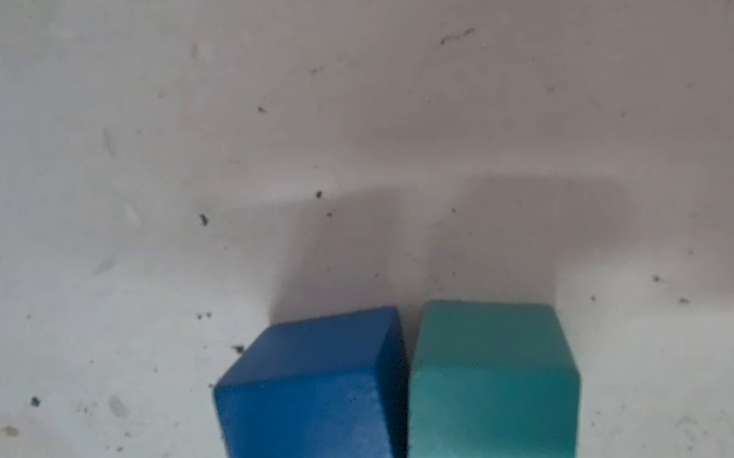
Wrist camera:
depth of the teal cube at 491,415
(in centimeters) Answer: 9.8 cm.
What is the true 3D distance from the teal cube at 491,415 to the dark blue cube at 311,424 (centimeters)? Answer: 3.2 cm.
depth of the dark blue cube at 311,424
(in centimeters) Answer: 10.5 cm.
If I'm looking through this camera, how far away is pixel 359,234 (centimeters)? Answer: 12.7 cm.
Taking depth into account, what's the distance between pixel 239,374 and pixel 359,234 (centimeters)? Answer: 3.6 cm.
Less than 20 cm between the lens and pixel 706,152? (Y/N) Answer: Y.
